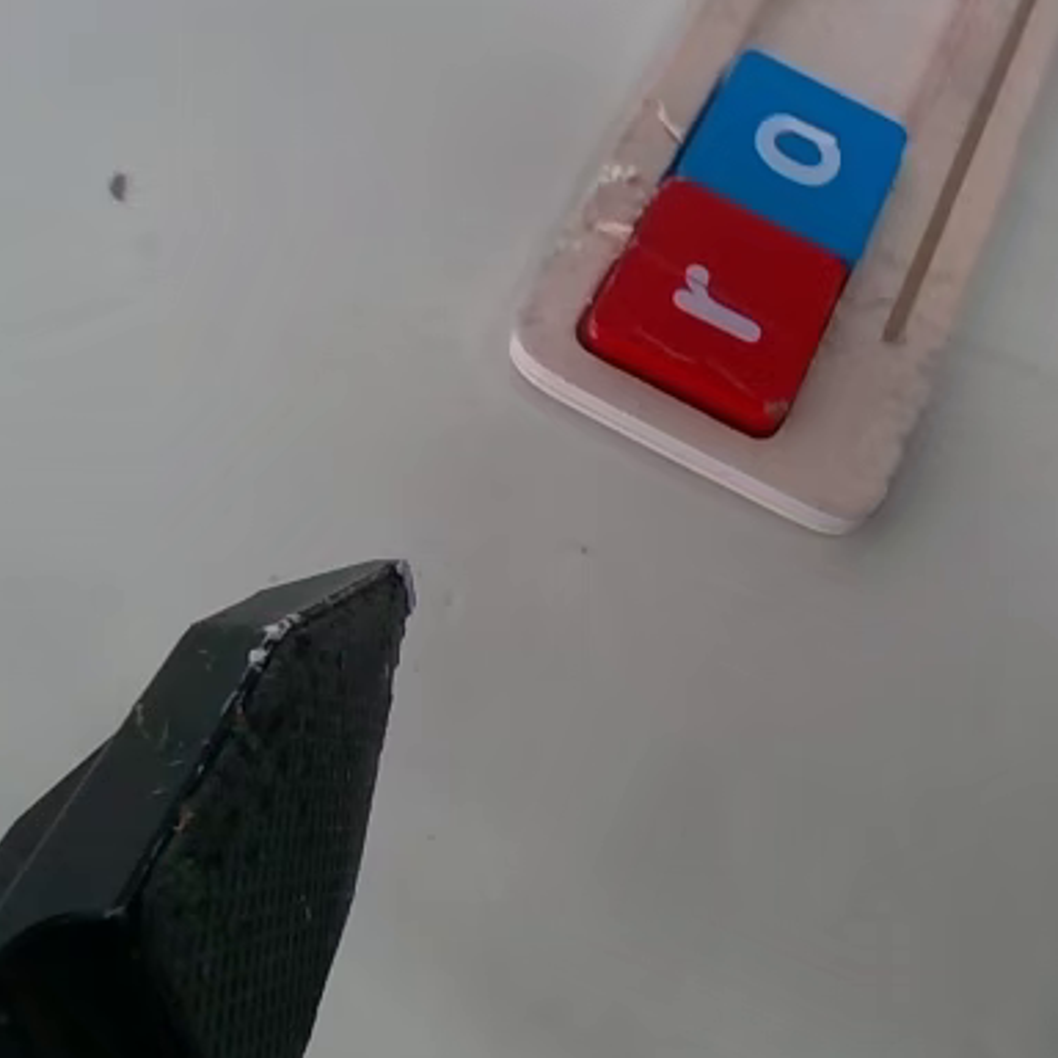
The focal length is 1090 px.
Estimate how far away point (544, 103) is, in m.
0.17
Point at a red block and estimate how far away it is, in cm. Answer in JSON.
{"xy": [714, 309], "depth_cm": 16.3}
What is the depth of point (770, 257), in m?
0.17
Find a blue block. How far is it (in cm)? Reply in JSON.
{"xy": [786, 147], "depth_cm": 17.8}
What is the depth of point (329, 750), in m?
0.08
